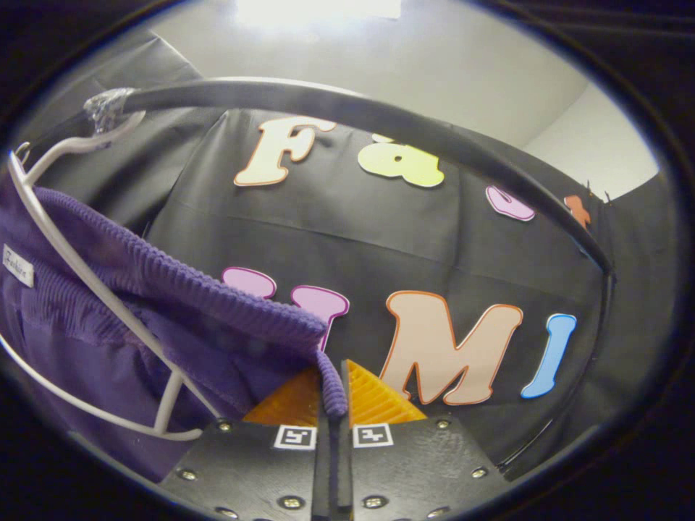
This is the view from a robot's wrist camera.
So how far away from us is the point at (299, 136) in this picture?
Around 60 centimetres.
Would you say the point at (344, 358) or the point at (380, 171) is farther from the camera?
The point at (380, 171), I'd say.
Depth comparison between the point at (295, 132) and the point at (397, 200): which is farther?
The point at (295, 132) is further.
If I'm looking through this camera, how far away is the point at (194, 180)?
55 centimetres from the camera.
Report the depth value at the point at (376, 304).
It's roughly 44 centimetres from the lens.
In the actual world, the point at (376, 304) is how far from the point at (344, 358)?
14 centimetres or so.
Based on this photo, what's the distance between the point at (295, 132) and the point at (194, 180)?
About 36 centimetres, straight-line.
